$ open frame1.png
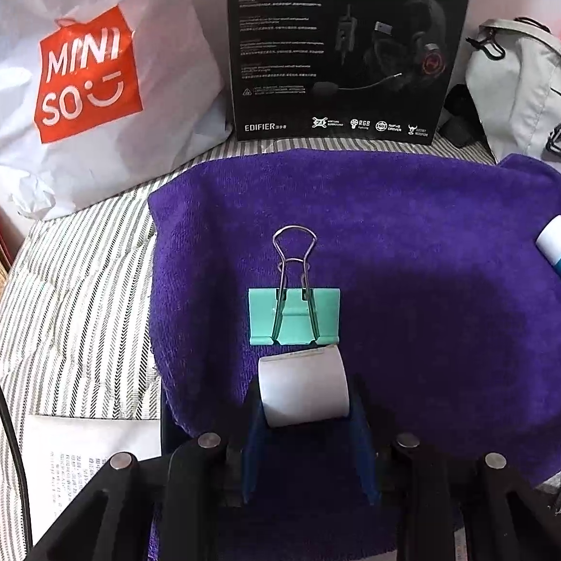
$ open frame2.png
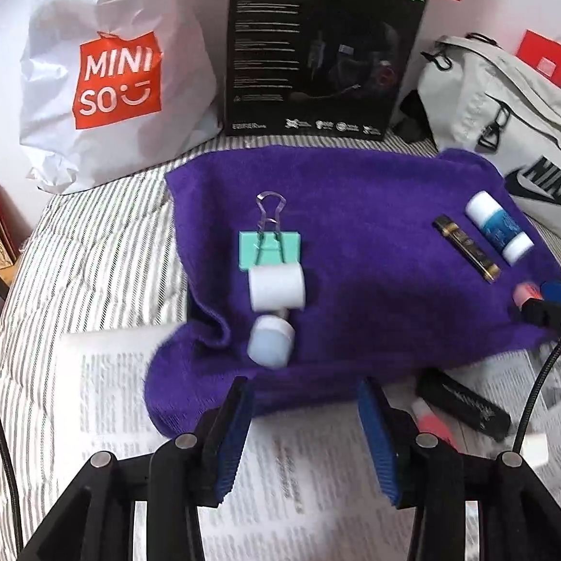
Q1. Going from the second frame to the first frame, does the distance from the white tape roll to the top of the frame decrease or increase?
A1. Increase

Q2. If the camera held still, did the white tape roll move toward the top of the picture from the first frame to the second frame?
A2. Yes

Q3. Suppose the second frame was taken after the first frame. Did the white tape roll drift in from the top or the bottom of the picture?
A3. The bottom

